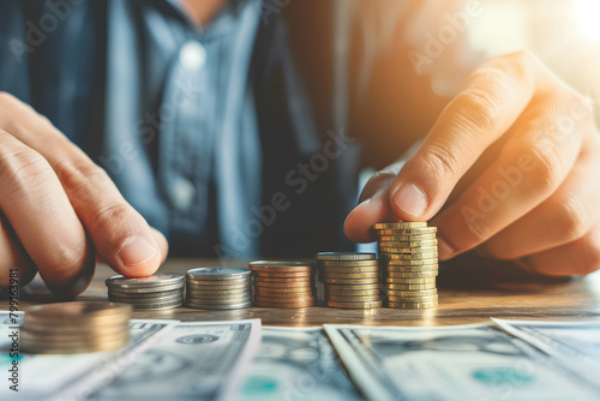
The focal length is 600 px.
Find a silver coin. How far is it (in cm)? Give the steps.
Pixel: (148, 289)
Opposite edges: (109, 291), (184, 286)
Span in the image = sqrt((184 - 109)**2 + (291 - 286)**2) = 75 px
Actual span ~ 2.5 cm
Depth = focal length * actual span / span in the image = 600 * 2.5 / 75 = 20.0 cm
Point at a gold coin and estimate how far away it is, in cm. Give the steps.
Pixel: (281, 267)
Opposite edges: (250, 265), (313, 267)
Span in the image = sqrt((313 - 250)**2 + (267 - 265)**2) = 63 px
Actual span ~ 2.1 cm
Depth = focal length * actual span / span in the image = 600 * 2.1 / 63 = 20.0 cm
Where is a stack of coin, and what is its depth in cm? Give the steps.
Pixel: (75, 328)
Opposite edges: (21, 331), (127, 323)
Span in the image = sqrt((127 - 21)**2 + (331 - 323)**2) = 106 px
Actual span ~ 2.7 cm
Depth = focal length * actual span / span in the image = 600 * 2.7 / 106 = 15.3 cm
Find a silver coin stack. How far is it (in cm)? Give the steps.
Pixel: (148, 291)
Opposite edges: (108, 291), (183, 291)
Span in the image = 183 - 108 = 75 px
Actual span ~ 2.5 cm
Depth = focal length * actual span / span in the image = 600 * 2.5 / 75 = 20.0 cm
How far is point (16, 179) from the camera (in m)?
0.198
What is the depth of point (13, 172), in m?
0.199
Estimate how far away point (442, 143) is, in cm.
21.2
